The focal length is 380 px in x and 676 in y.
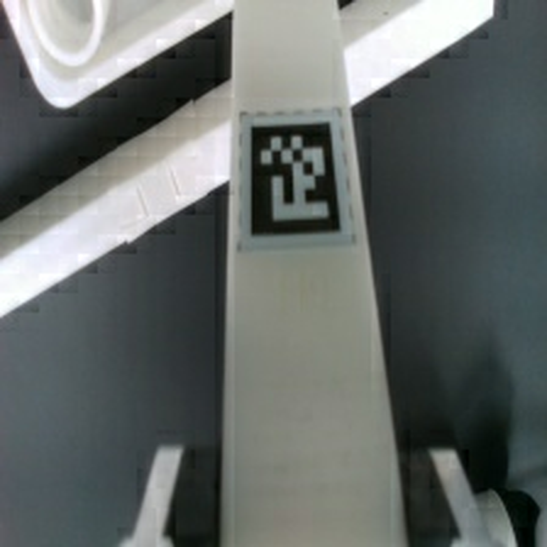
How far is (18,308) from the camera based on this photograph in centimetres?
26.9

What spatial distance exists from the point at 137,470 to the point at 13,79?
21.2 cm

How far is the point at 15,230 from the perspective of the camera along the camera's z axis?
0.232 meters

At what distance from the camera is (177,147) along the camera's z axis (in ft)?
0.714

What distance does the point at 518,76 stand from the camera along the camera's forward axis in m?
0.267

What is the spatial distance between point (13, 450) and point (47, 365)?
0.221ft

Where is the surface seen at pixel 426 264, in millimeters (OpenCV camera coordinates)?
(120, -2, 313)

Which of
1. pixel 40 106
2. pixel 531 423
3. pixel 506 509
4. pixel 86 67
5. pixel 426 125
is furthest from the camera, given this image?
pixel 531 423

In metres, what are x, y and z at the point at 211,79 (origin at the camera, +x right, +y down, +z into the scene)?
(-0.040, -0.065, 0.234)

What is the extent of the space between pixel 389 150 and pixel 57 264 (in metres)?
0.217

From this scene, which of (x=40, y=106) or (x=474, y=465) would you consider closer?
(x=40, y=106)

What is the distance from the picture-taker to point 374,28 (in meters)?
0.211

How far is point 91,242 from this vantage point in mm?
226

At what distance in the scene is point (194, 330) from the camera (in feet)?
0.997

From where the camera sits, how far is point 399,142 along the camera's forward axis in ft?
0.884

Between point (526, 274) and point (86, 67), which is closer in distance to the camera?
point (86, 67)

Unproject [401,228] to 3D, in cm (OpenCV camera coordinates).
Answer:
(9.5, -1.8, 29.6)

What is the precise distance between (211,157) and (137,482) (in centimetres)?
22.1

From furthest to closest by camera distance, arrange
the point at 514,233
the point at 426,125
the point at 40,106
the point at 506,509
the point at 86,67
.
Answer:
the point at 506,509
the point at 514,233
the point at 426,125
the point at 40,106
the point at 86,67

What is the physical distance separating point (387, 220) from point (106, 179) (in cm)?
19.4

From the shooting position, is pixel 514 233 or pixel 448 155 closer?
pixel 448 155

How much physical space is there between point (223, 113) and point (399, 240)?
154mm

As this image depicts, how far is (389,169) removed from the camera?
0.276 metres
